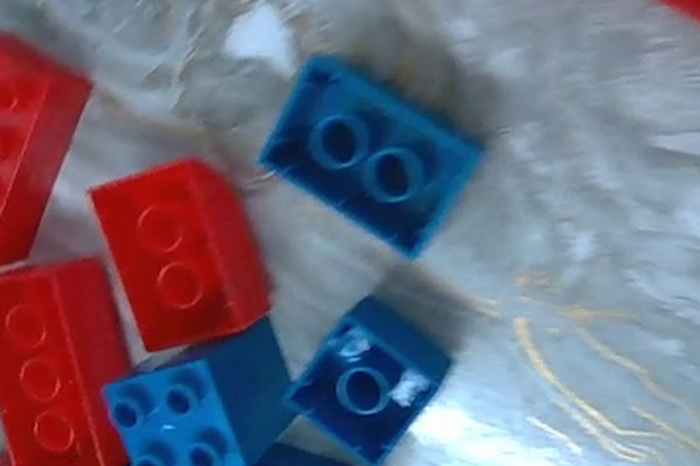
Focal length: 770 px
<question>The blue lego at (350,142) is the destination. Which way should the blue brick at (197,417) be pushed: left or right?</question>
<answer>Right.</answer>
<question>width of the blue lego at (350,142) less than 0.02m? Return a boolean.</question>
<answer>False</answer>
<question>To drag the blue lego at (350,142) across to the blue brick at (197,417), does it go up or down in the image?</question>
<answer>Down.</answer>
